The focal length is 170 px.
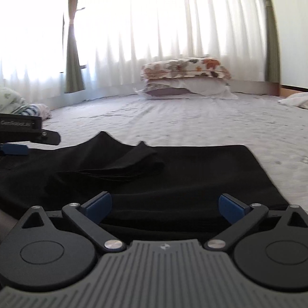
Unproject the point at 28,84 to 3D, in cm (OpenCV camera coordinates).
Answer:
(-119.3, -63.3, 125.5)

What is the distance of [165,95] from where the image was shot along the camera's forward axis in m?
1.35

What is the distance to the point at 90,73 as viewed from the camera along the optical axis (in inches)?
72.25

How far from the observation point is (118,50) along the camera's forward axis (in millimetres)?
1689

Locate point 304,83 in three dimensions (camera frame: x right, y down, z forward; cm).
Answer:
(118.5, -56.5, 93.6)

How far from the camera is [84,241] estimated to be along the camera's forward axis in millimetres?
57

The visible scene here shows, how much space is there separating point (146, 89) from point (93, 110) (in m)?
0.46

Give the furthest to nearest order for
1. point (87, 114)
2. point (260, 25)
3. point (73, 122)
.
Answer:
point (260, 25) > point (87, 114) > point (73, 122)

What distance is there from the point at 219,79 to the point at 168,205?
1300 millimetres

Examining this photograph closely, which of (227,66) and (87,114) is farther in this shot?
(227,66)

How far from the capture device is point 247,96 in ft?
4.44

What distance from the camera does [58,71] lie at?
5.534 ft

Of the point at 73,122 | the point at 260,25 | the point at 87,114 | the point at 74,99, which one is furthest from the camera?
the point at 74,99

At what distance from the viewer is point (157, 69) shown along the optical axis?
4.253 feet

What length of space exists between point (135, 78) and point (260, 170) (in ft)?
5.91

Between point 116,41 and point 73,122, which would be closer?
point 73,122

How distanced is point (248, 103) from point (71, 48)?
191.3 centimetres

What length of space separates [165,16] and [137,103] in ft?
3.72

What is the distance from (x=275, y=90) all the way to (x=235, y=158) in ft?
5.78

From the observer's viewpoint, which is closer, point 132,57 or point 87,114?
point 87,114

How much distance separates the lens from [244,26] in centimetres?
133.0

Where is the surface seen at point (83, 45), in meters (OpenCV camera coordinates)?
(-0.862, -1.271, 1.692)

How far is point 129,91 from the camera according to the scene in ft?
6.14
